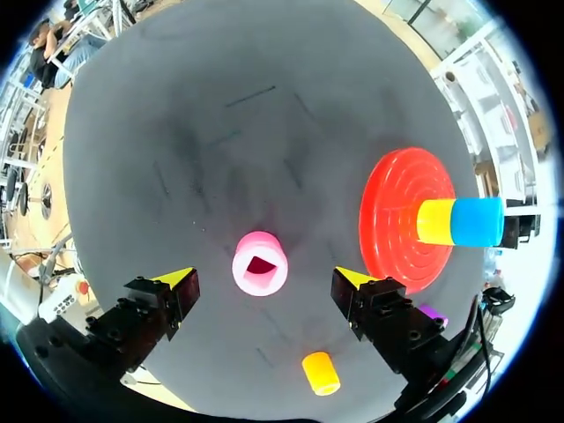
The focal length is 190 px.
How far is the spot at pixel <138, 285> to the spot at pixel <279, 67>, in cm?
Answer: 22.2 centimeters
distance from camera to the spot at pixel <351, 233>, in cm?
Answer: 16.3 centimeters
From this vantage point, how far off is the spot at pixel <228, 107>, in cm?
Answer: 15.8 centimeters
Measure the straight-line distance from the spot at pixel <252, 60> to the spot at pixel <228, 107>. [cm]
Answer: 7.0 centimeters
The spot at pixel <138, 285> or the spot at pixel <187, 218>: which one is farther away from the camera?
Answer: The spot at pixel <187, 218>
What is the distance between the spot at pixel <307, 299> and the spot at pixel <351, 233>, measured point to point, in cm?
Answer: 7.4 centimeters
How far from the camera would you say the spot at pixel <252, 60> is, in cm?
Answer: 16.1 centimeters
